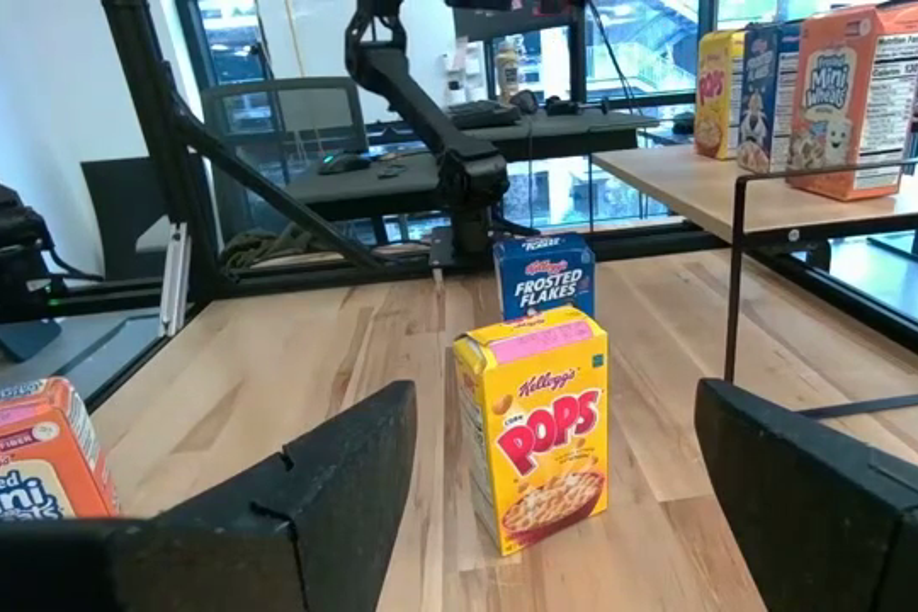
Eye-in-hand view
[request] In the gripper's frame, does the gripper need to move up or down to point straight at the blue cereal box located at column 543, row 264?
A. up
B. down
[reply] B. down
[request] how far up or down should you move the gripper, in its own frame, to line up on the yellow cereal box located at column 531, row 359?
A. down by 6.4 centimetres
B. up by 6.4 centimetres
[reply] A. down by 6.4 centimetres
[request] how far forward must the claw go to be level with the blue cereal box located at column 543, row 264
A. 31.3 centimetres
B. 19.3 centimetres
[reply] A. 31.3 centimetres
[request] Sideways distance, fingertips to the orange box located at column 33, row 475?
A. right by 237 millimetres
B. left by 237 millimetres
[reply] B. left by 237 millimetres
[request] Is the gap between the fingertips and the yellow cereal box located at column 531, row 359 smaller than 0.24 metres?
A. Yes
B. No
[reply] A. Yes
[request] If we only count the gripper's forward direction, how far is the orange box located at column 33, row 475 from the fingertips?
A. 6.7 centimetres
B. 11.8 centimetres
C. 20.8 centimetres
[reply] B. 11.8 centimetres
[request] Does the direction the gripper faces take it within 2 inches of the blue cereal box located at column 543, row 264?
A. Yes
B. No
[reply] B. No
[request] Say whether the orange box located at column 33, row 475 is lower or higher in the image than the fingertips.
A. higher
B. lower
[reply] B. lower
